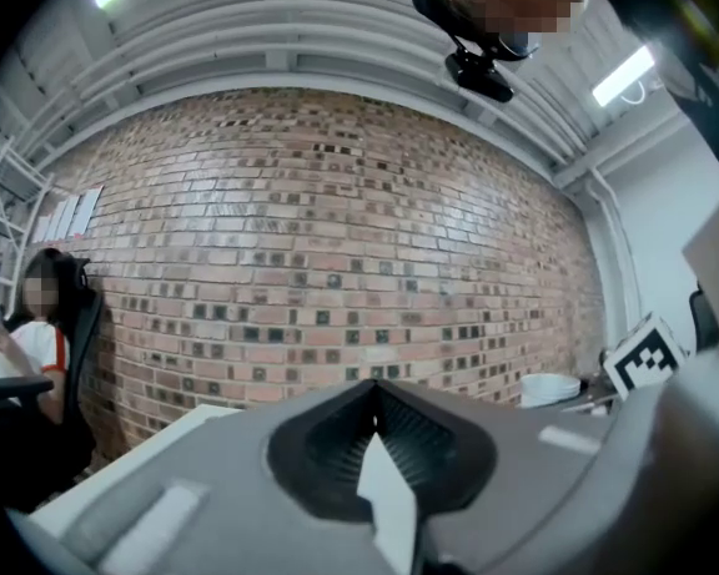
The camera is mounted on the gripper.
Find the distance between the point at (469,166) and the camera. Roughly 33.2 inches.
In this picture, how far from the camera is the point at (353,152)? I'd estimate 27.1 inches.
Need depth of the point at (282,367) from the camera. It's about 19.4 inches away.
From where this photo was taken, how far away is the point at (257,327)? It's roughly 19.7 inches from the lens.
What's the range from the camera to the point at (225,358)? Maybe 18.1 inches.
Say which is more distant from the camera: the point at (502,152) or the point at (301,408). It would be the point at (502,152).
